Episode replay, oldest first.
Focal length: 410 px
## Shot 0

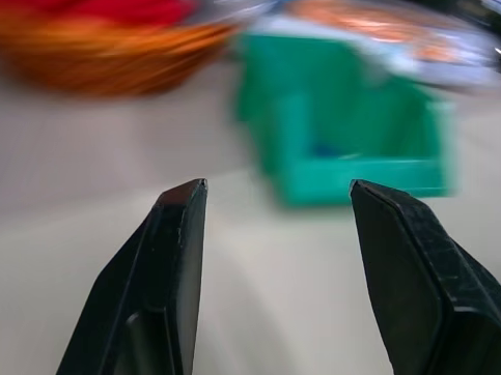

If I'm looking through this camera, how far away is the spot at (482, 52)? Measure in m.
0.510 meters
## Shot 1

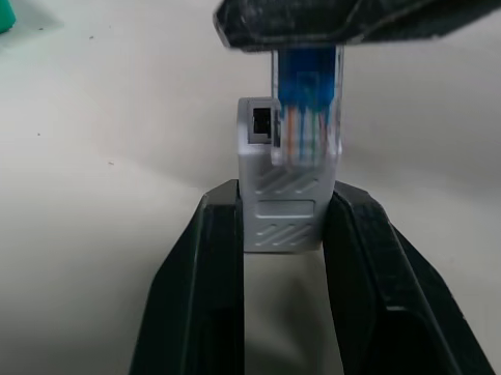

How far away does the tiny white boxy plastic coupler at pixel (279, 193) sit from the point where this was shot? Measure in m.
0.085 meters
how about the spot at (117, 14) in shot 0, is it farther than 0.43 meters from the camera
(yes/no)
No
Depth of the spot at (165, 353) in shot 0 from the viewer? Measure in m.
0.064 meters
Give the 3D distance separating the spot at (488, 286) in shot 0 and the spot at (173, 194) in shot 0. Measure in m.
0.059 meters
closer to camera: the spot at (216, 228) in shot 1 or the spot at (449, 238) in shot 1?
The spot at (216, 228) in shot 1
